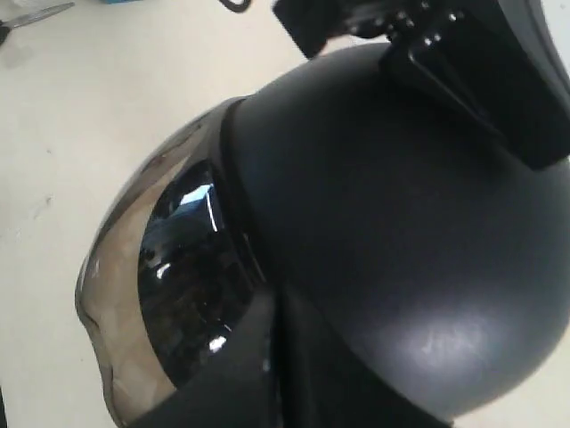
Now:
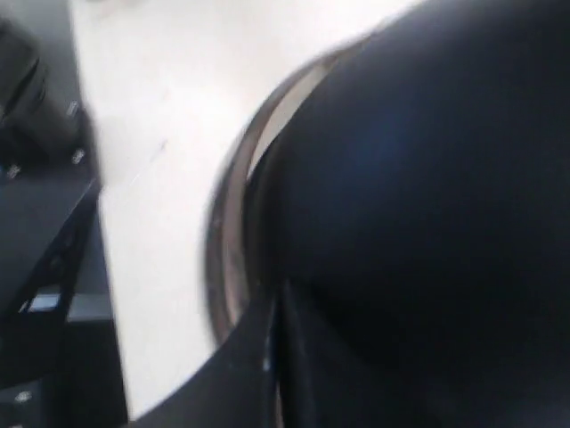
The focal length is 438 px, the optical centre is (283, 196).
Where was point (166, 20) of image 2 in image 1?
[53, 81]
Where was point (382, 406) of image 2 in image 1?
on the gripper
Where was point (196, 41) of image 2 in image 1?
[84, 101]
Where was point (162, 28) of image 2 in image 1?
[49, 89]
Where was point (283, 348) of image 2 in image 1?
on the gripper
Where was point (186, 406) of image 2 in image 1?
on the gripper
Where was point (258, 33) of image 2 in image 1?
[145, 95]
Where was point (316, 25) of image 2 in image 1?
[197, 90]
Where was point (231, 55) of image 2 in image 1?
[119, 114]
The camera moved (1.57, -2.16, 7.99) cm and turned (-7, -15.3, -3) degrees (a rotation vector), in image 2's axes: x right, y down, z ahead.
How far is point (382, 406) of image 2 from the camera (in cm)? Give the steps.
Same point in image 1: it moves with the camera, so can't triangulate
Estimated depth ≈ 6.4 cm
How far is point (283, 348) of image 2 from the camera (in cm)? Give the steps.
Same point in image 1: it moves with the camera, so can't triangulate
Estimated depth ≈ 9.6 cm
